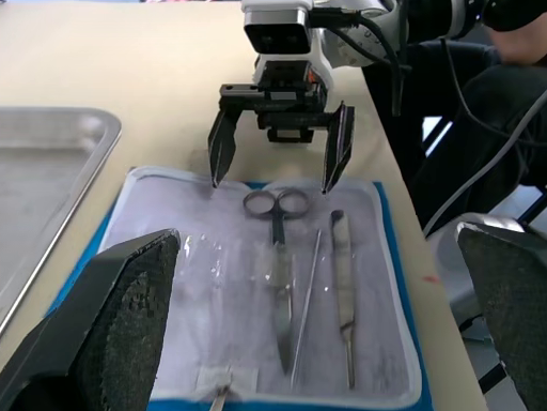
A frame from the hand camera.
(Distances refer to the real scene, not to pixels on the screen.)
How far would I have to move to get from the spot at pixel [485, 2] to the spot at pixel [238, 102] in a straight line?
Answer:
8 in
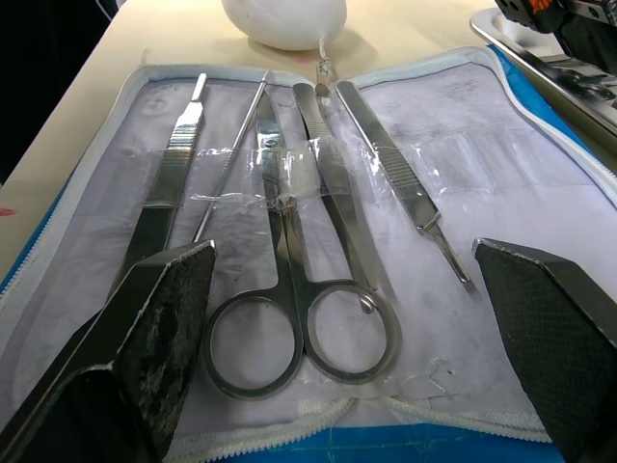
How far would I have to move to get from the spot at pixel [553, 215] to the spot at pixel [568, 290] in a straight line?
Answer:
2 in
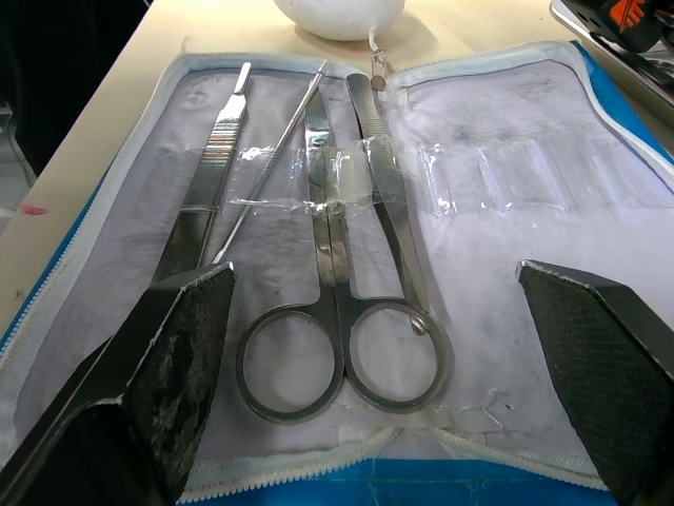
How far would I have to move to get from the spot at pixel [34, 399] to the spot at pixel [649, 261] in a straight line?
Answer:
6 in
